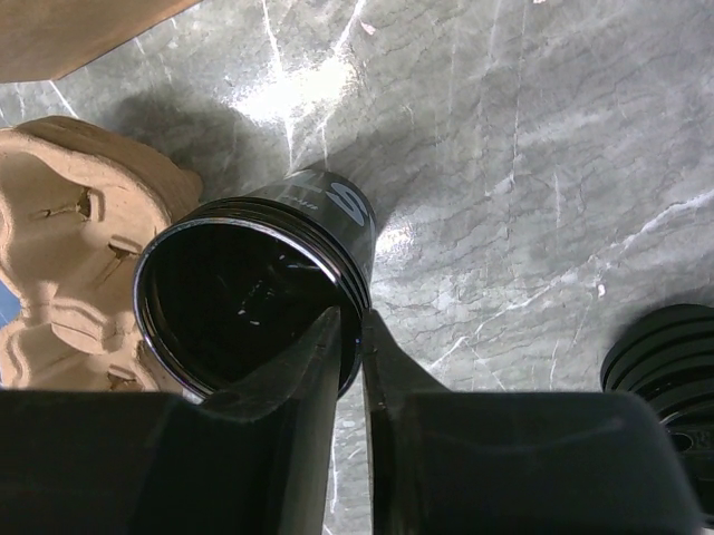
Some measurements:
1. What's the camera-distance offset of point [186, 76] beyond point [343, 321] (inches)? Round it.
3 inches.
2. How do point [291, 516] and point [74, 305] compare, which is closer to the camera?
Point [291, 516].
3. Say the depth of point [187, 195]. Report lengths in inches. Round it.
8 inches.
4. What is the distance between the camera and point [681, 126] (inches)? Round it.
8 inches.
5. what is distance of point [441, 249] to the camera
Report lengths in inches. Round it.
10 inches.
